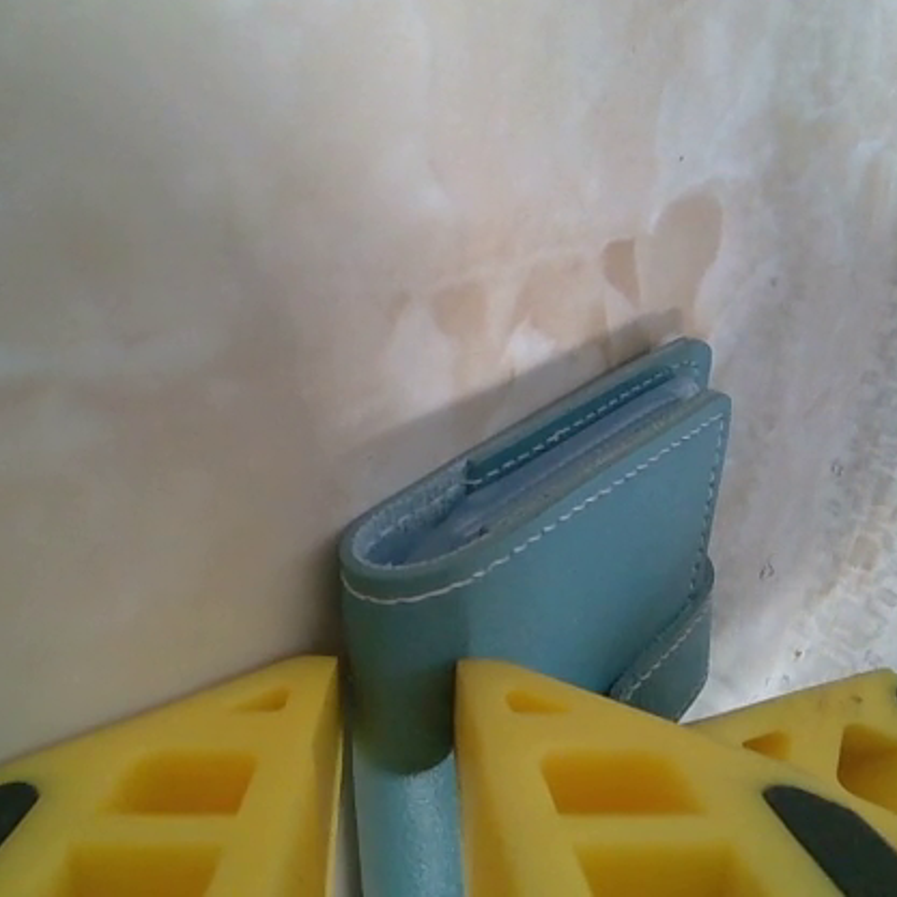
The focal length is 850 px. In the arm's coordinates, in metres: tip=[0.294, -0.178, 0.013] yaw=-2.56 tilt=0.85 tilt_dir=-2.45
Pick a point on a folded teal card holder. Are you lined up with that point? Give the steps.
Folded teal card holder: at (579, 532)
Spot straight below the gripper: (397, 696)
Gap right in the picture ≈ 0.024 m
Gap up in the picture ≈ 0.013 m
Picture right, in the arm's axes = (cos(yaw), sin(yaw)) = (cos(-2.56), sin(-2.56)) = (-0.836, -0.549)
Picture up, in the arm's axes = (-sin(yaw), cos(yaw)) = (0.549, -0.836)
Move = gap right × picture right + gap up × picture up = 0.024 × (-0.836, -0.549) + 0.013 × (0.549, -0.836) = (-0.013, -0.024) m
Target = tip + move = (0.294, -0.178) + (-0.013, -0.024) = (0.281, -0.202) m
Distance to move = √((-0.013)² + (-0.024)²) = 0.027 m
Lined up (within 0.02 m)? 0.027 ≥ 0.02, so no
